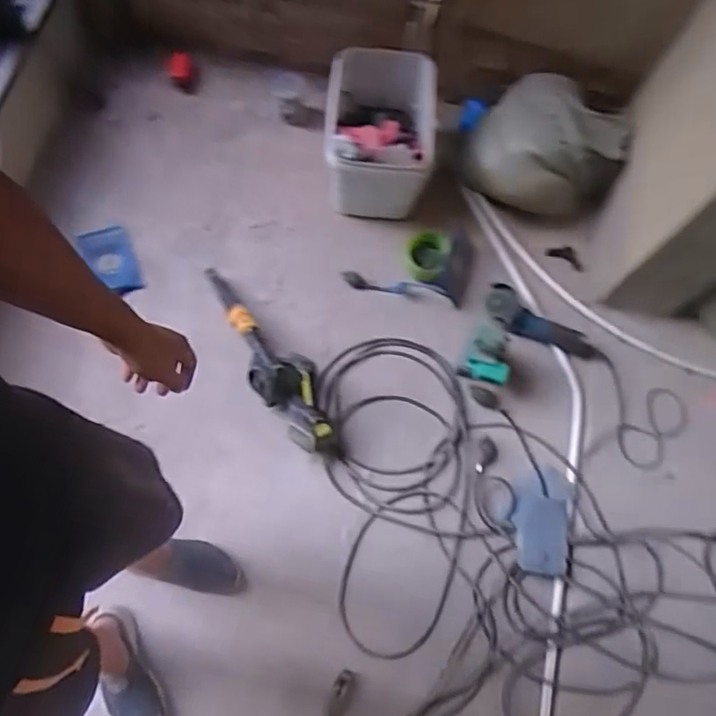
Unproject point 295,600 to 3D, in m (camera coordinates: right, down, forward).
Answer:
(-0.142, 0.548, 1.385)

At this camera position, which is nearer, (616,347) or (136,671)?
(136,671)

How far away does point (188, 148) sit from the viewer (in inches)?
73.92

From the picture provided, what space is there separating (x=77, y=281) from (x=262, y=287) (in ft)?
3.553

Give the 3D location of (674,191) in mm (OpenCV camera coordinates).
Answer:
(646, -341, 1252)

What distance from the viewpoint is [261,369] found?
58.40 inches

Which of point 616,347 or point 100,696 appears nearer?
point 100,696

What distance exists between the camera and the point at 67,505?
61.9cm

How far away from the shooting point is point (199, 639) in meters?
1.351

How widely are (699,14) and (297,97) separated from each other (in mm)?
1108

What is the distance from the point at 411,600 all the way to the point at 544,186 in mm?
1108

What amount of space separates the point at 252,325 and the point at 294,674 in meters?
0.803

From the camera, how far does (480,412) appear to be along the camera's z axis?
61.58 inches

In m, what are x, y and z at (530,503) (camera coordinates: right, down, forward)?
(0.416, 0.351, 1.476)

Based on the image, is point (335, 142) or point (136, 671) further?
point (335, 142)

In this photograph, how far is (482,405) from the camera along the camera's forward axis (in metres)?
1.567

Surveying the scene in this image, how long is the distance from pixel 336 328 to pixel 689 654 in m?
1.129

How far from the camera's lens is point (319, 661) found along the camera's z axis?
1.342 m

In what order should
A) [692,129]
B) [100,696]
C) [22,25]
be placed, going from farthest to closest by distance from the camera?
[22,25], [100,696], [692,129]

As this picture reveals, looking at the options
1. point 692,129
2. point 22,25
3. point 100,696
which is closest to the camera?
point 692,129

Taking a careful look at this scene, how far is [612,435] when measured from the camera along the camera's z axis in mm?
1530

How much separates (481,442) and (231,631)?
73.1cm

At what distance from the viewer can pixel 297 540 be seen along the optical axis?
143.9cm
